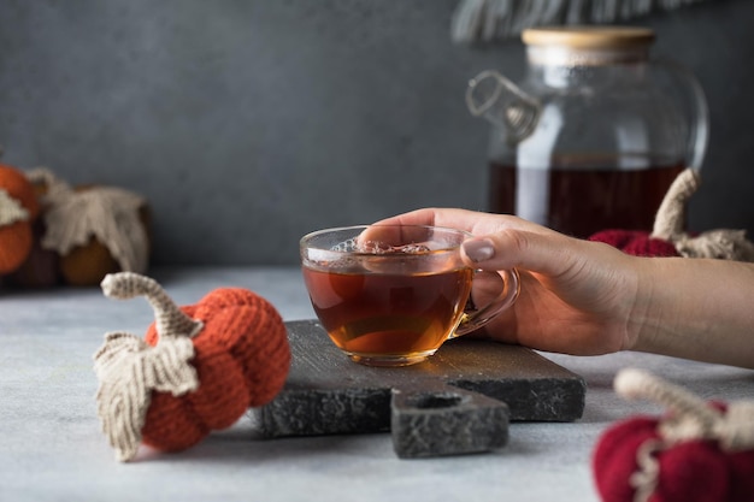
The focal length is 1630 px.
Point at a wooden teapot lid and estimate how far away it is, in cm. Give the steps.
Position in the image: (589, 36)
Endpoints: (522, 36), (653, 37)
Apparent span = sqrt((653 - 522)^2 + (37 - 36)^2) = 131 px
Actual span: about 9.5 cm
Depth = focal length * actual span / apparent span = 1630 * 9.5 / 131 = 118.2 cm
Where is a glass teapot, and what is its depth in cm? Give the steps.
Position in the image: (589, 130)
Endpoints: (490, 154), (705, 101)
Apparent span = sqrt((705 - 490)^2 + (154 - 101)^2) = 221 px
Actual span: about 16.2 cm
Depth = focal length * actual span / apparent span = 1630 * 16.2 / 221 = 119.5 cm
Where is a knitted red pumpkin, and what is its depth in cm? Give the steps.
Position in the image: (187, 366)
Endpoints: (100, 407), (281, 323)
Apparent span = sqrt((281 - 100)^2 + (407 - 323)^2) = 200 px
Actual span: about 9.8 cm
Depth = focal length * actual span / apparent span = 1630 * 9.8 / 200 = 79.9 cm
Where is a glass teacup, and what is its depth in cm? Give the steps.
Position in the image: (394, 290)
Endpoints: (305, 276), (510, 305)
Apparent span = sqrt((510 - 305)^2 + (305 - 276)^2) = 207 px
Actual span: about 11.0 cm
Depth = focal length * actual span / apparent span = 1630 * 11.0 / 207 = 86.6 cm
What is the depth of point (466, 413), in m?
0.804
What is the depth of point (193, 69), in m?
1.319
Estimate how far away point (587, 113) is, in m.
1.194
